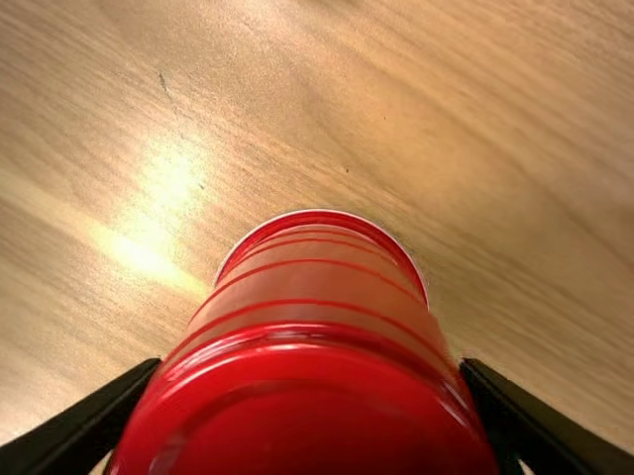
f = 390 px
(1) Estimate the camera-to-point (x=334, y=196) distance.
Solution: 166mm
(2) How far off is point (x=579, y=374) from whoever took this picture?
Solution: 170mm
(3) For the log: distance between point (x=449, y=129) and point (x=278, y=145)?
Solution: 72mm
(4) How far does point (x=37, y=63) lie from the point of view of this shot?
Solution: 167mm
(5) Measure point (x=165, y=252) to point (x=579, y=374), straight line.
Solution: 193mm
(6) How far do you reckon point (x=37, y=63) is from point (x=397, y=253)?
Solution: 179mm
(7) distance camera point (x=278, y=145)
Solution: 165mm
